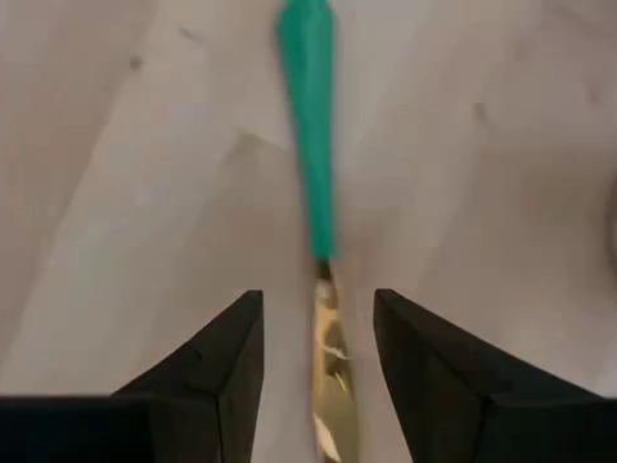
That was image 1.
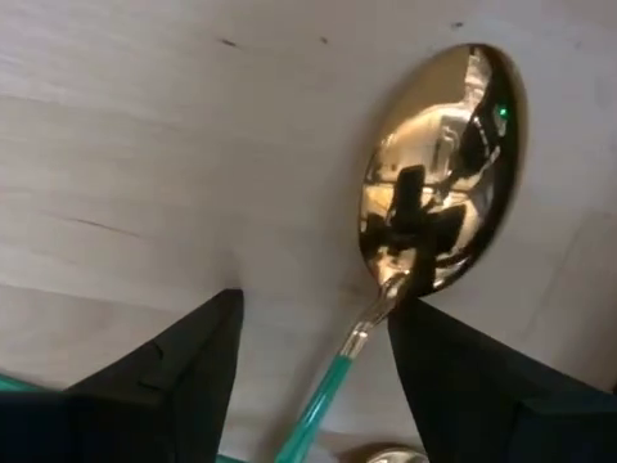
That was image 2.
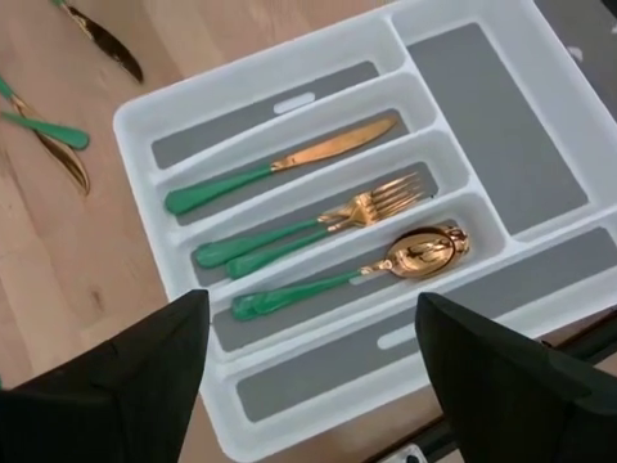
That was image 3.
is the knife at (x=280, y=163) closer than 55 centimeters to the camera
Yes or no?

Yes.

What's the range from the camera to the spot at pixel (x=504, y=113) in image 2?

8.3 centimeters.

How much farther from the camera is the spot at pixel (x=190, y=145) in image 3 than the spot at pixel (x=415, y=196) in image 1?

21.2 centimeters.

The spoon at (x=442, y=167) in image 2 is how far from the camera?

8.5 centimeters.

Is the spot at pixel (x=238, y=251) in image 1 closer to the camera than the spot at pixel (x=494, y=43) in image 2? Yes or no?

No.

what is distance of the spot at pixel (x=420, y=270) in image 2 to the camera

9.3 centimeters.

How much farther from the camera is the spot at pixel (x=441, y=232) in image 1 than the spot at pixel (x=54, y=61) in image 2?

10.4 centimeters.

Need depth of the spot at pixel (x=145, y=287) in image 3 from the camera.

35.7 centimeters.

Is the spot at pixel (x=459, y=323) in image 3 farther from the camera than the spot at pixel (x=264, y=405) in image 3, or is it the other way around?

The spot at pixel (x=264, y=405) in image 3.

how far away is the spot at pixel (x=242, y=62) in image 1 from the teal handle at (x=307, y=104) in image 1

3.0 centimeters.

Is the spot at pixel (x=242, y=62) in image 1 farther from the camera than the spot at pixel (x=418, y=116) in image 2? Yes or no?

Yes.

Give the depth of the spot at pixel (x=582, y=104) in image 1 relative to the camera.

18.7 centimeters.

